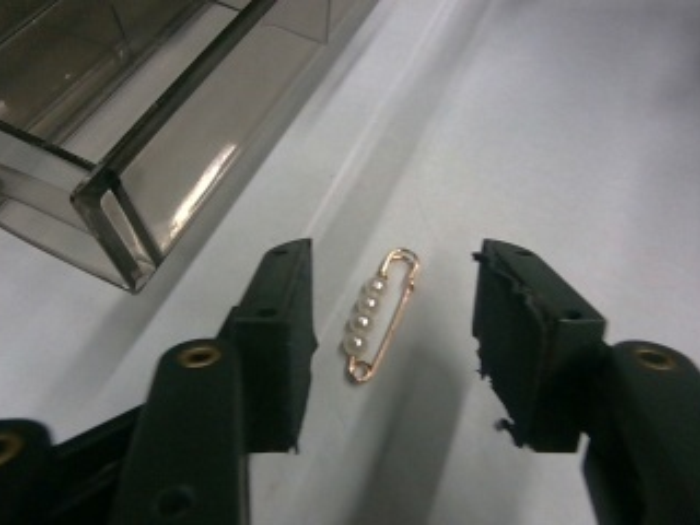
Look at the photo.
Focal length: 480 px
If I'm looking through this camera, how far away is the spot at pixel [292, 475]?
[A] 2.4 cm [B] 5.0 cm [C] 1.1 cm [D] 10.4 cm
[D] 10.4 cm
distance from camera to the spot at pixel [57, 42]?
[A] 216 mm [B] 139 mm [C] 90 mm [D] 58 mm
[B] 139 mm
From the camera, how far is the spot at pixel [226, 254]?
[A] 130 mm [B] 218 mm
[A] 130 mm
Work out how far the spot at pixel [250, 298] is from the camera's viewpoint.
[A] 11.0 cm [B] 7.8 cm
[B] 7.8 cm
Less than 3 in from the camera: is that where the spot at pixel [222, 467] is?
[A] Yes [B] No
[A] Yes
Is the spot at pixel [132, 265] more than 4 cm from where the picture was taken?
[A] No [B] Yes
[B] Yes
